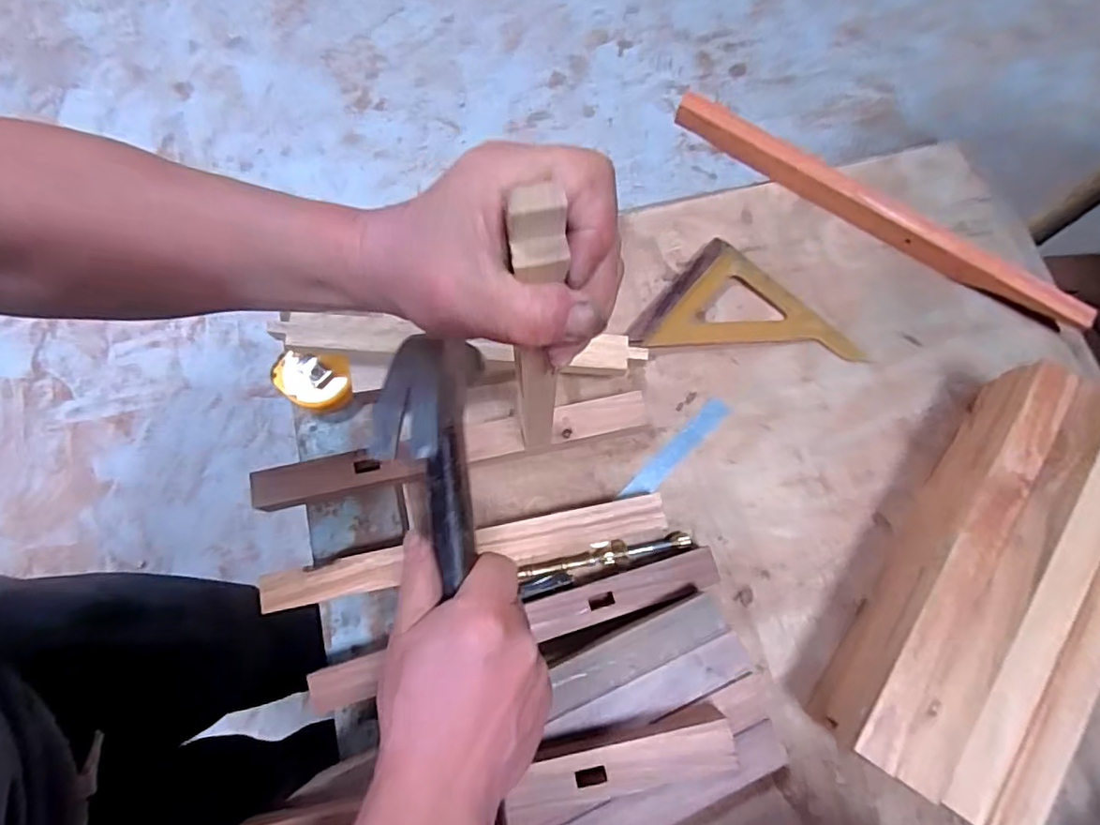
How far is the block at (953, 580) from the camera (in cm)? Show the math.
Endpoints: (1059, 365), (875, 766)
True size ≈ 34.3 cm
Apparent size = √((1059 − 875)² + (766 − 365)²) = 441 px
Focal length ≈ 590 px
Depth = focal length × true size ÷ apparent size = 590 × 34.3 ÷ 441 = 45.9 cm
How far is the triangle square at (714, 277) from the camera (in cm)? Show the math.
Endpoints: (627, 336), (861, 351)
True size ≈ 21.8 cm
Apparent size = √((861 − 627)² + (351 − 336)²) = 234 px
Depth = focal length × true size ÷ apparent size = 590 × 21.8 ÷ 234 = 55.0 cm
